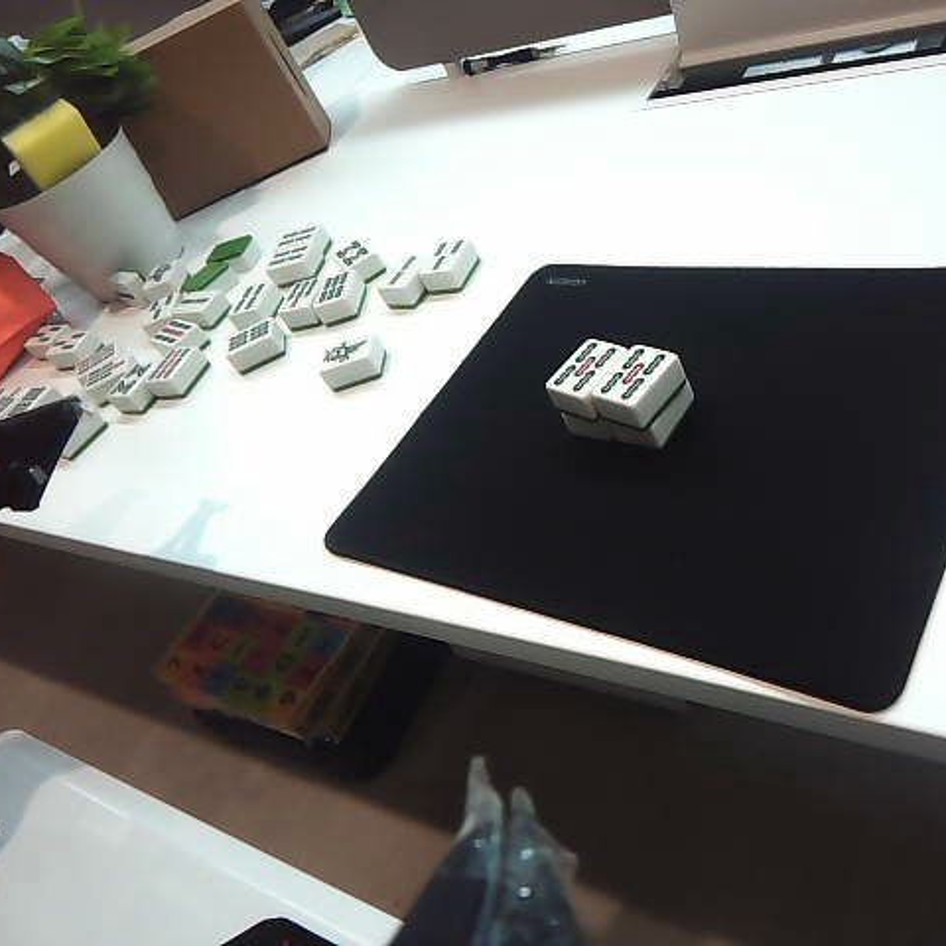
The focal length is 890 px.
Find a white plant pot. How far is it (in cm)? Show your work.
Location: (99, 225)
Endpoints: (47, 260), (154, 190)
Span in pixels = sqrt((154 - 47)^2 + (260 - 190)^2) = 128 px
Real span ≈ 13.1 cm
Distance from the camera = focal length * real span / span in pixels = 890 * 13.1 / 128 = 91.1 cm
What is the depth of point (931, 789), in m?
1.104
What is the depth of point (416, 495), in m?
0.567
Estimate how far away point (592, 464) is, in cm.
52.8
